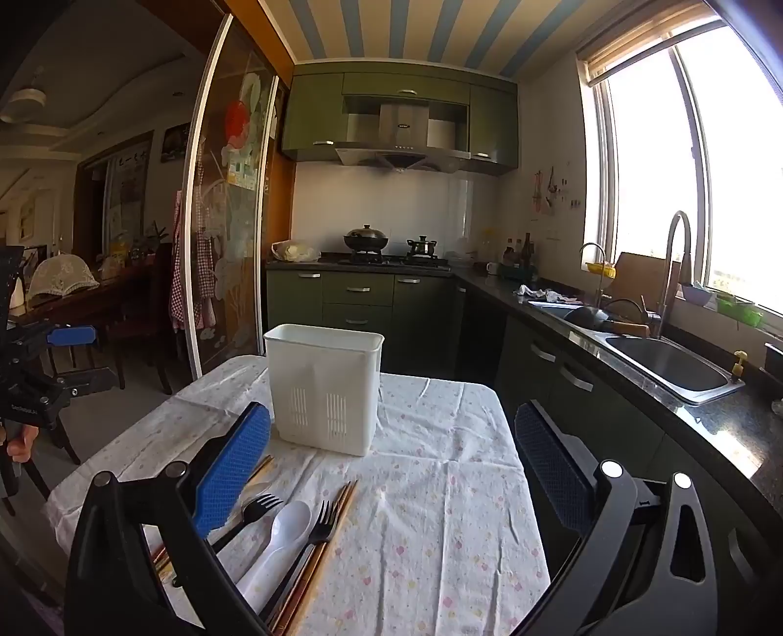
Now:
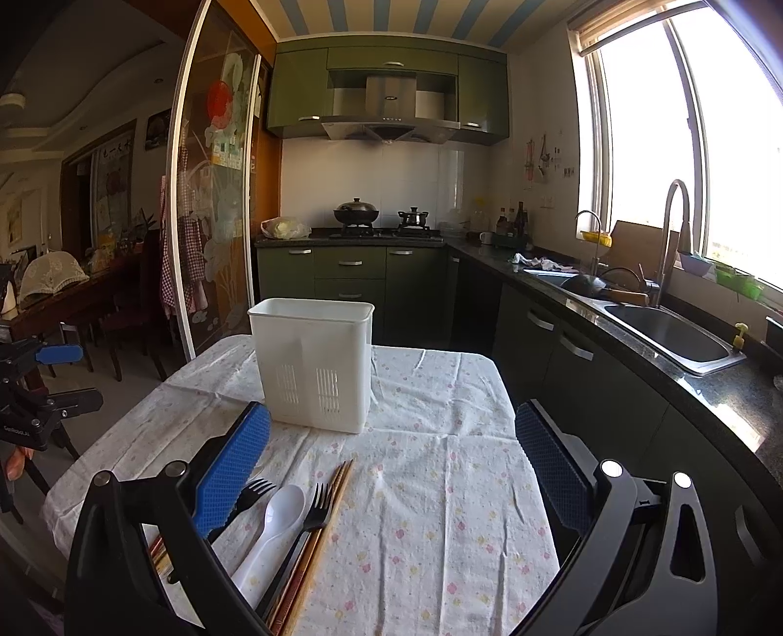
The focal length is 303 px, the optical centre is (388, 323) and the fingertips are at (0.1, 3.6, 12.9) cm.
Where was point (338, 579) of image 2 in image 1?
[340, 590]
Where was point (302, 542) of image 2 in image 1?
[306, 555]
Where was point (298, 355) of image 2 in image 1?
[310, 380]
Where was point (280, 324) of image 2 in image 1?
[294, 350]
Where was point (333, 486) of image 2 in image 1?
[337, 503]
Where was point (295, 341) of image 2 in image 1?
[308, 367]
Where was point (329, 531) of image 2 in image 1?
[332, 545]
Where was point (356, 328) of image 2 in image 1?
[366, 357]
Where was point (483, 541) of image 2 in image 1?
[479, 560]
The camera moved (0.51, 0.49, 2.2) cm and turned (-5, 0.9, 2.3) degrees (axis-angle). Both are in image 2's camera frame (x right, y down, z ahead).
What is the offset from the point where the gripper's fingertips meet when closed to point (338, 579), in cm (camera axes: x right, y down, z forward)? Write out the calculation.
Same point in image 1: (340, 590)
Lens distortion: too large to triangulate
Depth ~ 18.2 cm
Right of the camera ~ -4.2 cm
Down from the camera ~ 21.5 cm
Offset = (right, down, depth) - fingertips = (-4.2, 21.5, 18.2) - (0.1, 3.6, 12.9) = (-4.3, 17.9, 5.3) cm
Between the fingers? no
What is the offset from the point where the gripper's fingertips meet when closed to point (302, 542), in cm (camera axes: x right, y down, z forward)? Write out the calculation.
Same point in image 1: (306, 555)
Lens distortion: too large to triangulate
Depth ~ 21.1 cm
Right of the camera ~ -7.8 cm
Down from the camera ~ 19.8 cm
Offset = (right, down, depth) - fingertips = (-7.8, 19.8, 21.1) - (0.1, 3.6, 12.9) = (-7.9, 16.2, 8.2) cm
Between the fingers? no
